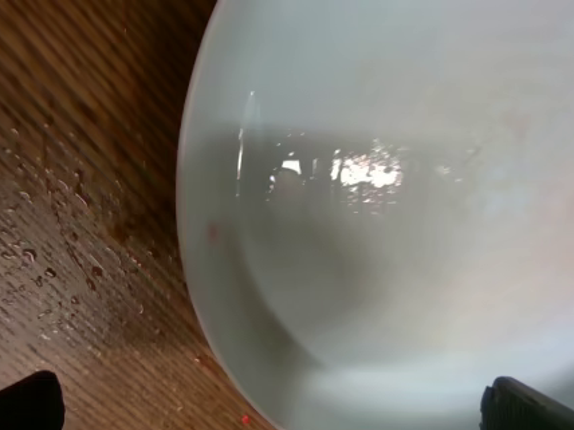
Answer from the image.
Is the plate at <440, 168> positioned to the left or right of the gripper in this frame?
right

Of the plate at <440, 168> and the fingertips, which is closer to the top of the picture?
the plate at <440, 168>

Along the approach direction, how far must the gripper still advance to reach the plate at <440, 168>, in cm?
5.8

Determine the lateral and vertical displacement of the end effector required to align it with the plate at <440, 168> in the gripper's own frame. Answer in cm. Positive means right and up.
(5.1, 3.5)

